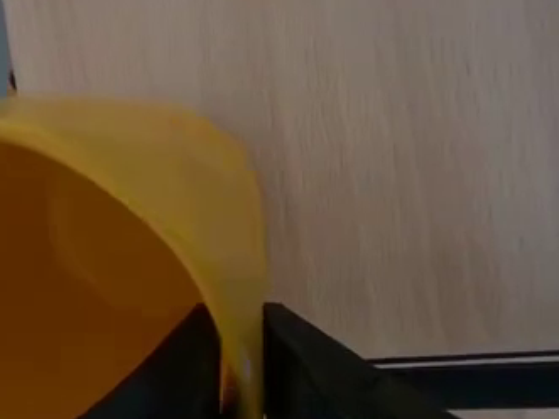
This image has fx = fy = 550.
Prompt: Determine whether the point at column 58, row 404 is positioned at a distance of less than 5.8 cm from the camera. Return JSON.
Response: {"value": false}

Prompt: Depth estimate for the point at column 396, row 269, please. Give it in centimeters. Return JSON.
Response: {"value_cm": 16.8}

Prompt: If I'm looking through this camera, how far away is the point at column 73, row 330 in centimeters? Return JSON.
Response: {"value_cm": 15.2}

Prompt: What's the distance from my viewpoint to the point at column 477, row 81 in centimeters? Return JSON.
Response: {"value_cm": 16.0}

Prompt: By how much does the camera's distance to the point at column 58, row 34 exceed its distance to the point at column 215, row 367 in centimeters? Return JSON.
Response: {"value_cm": 10.0}

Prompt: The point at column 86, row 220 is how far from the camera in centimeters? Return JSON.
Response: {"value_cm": 15.9}

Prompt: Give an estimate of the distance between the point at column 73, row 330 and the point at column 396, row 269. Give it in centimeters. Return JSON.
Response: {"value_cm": 9.7}

